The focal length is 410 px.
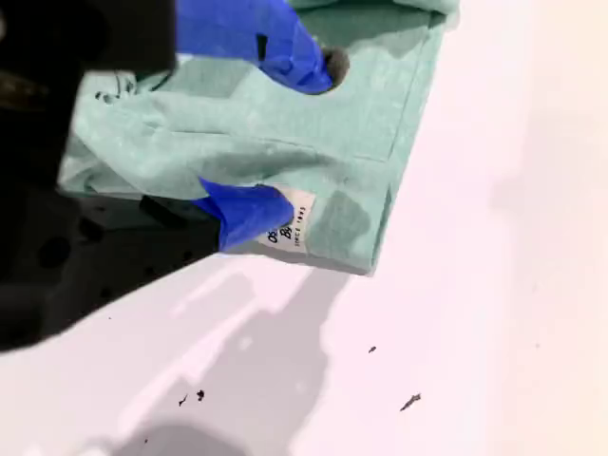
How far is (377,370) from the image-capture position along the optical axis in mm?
130

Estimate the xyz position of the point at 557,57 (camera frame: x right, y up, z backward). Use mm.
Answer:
(92, 71, -167)

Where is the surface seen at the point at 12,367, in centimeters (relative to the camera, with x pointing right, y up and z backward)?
(-12.3, -6.4, -16.5)

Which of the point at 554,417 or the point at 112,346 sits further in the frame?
the point at 112,346

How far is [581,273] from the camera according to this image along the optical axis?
128 mm

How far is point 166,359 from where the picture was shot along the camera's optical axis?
15.0 cm

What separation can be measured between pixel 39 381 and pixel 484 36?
23.7 centimetres

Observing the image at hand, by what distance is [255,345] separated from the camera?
144 millimetres

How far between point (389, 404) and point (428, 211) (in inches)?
2.84

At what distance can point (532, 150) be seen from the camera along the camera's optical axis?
152 mm

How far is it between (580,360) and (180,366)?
12.7cm

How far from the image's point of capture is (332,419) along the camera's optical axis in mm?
126

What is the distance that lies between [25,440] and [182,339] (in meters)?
0.067

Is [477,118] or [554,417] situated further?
[477,118]

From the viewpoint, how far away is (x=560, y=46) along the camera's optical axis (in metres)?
0.169

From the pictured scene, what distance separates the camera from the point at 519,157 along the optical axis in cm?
15.2
